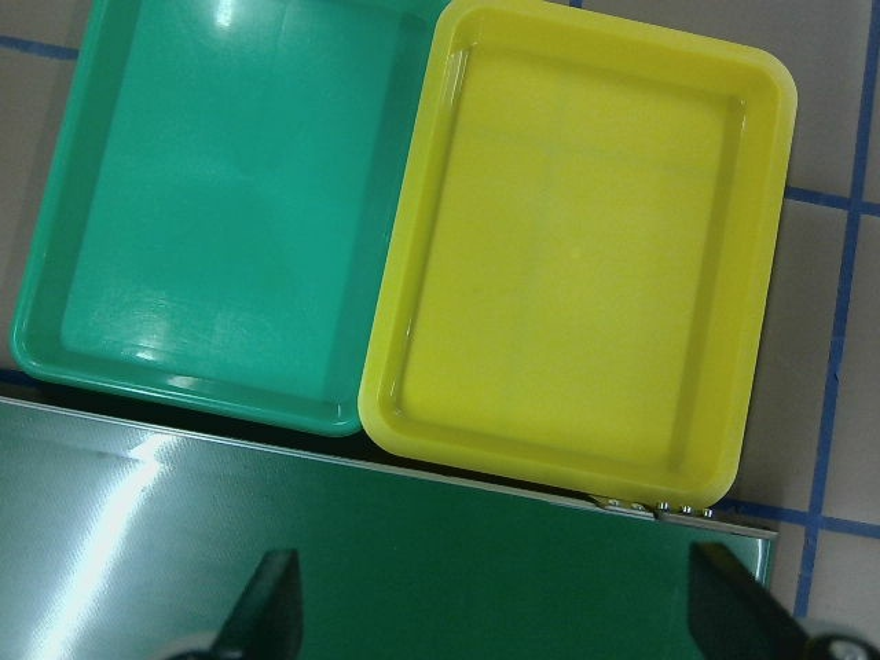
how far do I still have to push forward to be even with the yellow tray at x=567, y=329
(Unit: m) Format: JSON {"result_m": 0.307}
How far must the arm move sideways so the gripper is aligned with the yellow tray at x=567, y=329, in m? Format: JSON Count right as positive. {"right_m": 0.077}
